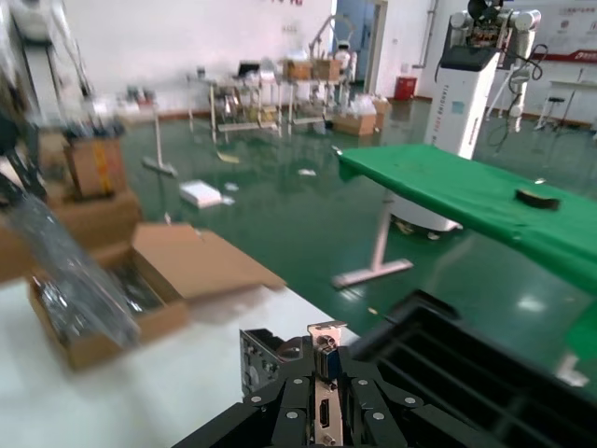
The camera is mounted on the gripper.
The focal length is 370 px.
farther item, the spot at pixel column 144, row 75 vs the spot at pixel column 33, row 310: spot at pixel column 144, row 75
farther item, the spot at pixel column 30, row 420 vs the spot at pixel column 350, row 106: spot at pixel column 350, row 106
farther item, the spot at pixel column 453, row 165 vs the spot at pixel column 175, row 120: spot at pixel column 175, row 120
